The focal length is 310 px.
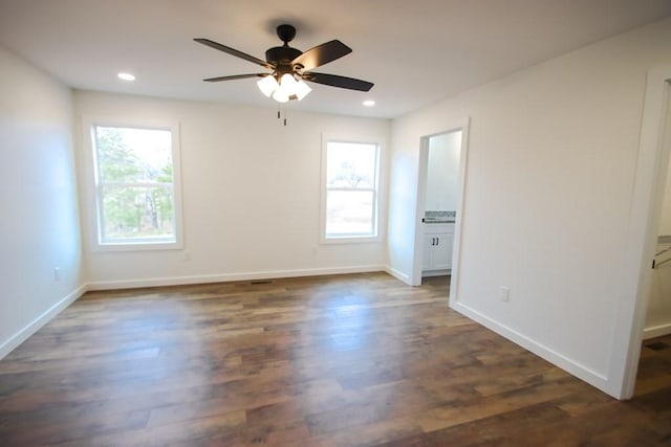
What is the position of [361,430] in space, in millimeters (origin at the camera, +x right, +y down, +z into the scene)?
(148, 1199, 1789)

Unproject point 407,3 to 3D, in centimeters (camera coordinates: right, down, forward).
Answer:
(41, -127, 179)

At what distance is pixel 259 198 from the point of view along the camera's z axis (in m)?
4.44

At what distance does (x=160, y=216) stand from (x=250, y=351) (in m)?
2.50

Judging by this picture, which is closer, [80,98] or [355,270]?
[80,98]

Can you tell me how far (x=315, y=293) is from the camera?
4035mm

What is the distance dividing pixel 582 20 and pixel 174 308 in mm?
4279

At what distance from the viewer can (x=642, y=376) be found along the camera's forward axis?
93.3 inches

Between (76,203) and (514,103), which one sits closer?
(514,103)

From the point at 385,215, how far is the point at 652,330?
3302 mm

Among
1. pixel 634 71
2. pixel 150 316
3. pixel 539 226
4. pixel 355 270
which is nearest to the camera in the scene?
pixel 634 71

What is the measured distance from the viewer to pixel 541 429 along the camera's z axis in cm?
183

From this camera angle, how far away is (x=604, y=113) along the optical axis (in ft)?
7.14

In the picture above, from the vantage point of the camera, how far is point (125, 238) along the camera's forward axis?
405 cm

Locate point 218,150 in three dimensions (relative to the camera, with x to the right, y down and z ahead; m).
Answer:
(-1.58, -0.99, 4.19)

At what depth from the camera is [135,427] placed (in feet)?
5.81

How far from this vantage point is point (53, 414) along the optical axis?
1.86m

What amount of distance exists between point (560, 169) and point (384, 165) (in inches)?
108

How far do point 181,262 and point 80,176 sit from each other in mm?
1546

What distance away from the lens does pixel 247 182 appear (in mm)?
4359

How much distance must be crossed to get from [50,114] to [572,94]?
4.78 meters

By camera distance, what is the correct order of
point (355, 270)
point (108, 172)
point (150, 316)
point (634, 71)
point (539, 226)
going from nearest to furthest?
point (634, 71) → point (539, 226) → point (150, 316) → point (108, 172) → point (355, 270)
